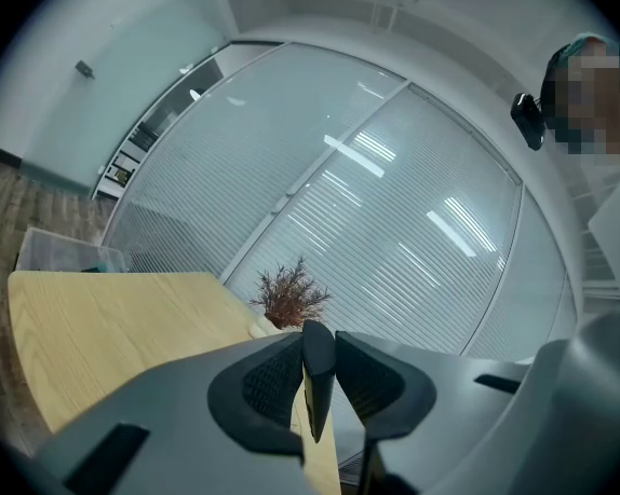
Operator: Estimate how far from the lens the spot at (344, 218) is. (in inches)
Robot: 25.4 inches
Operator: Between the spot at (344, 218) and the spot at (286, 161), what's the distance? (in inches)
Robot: 14.5 inches
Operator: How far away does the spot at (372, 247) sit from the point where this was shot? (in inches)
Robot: 24.6 inches
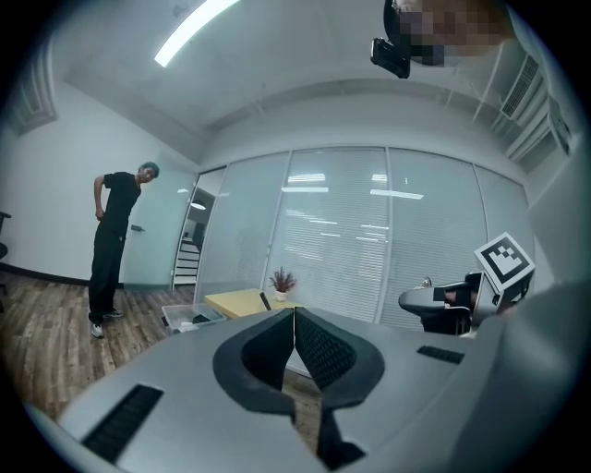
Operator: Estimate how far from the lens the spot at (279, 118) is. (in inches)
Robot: 70.9 inches
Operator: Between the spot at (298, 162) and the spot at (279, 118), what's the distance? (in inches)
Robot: 42.2 inches
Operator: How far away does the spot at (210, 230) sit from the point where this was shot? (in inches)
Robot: 72.0 inches
